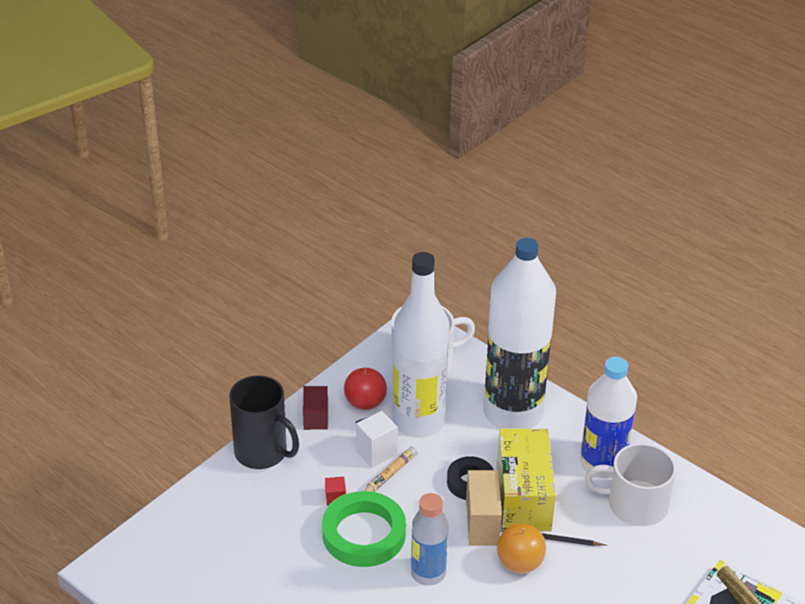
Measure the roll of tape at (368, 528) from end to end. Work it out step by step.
True size ≈ 11.1 cm
Endpoints: (322, 528), (406, 528)
Size in pixels = 406 - 322 = 84 px
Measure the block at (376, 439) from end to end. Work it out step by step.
True size ≈ 6.9 cm
Endpoints: (366, 418), (387, 460)
Size in pixels = √((387 - 366)² + (460 - 418)²) = 47 px
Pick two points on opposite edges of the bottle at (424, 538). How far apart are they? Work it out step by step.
True size ≈ 4.6 cm
Endpoints: (411, 538), (447, 540)
Size in pixels = √((447 - 411)² + (540 - 538)²) = 36 px
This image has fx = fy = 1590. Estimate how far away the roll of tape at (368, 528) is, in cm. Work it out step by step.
Depth = focal length · true size / size in pixels = 1590 · 11.1 / 84 = 210.1 cm
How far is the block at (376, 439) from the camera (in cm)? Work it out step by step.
Depth = focal length · true size / size in pixels = 1590 · 6.9 / 47 = 233.4 cm
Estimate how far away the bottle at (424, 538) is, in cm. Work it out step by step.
Depth = focal length · true size / size in pixels = 1590 · 4.6 / 36 = 203.2 cm
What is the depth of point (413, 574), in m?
2.076
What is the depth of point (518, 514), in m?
2.122
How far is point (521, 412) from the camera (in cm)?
226.1
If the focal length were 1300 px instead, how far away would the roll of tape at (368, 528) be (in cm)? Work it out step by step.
Depth = focal length · true size / size in pixels = 1300 · 11.1 / 84 = 171.8 cm
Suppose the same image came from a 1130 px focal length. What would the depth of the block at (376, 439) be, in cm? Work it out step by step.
Depth = focal length · true size / size in pixels = 1130 · 6.9 / 47 = 165.9 cm
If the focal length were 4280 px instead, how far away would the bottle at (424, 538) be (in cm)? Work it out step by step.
Depth = focal length · true size / size in pixels = 4280 · 4.6 / 36 = 546.9 cm
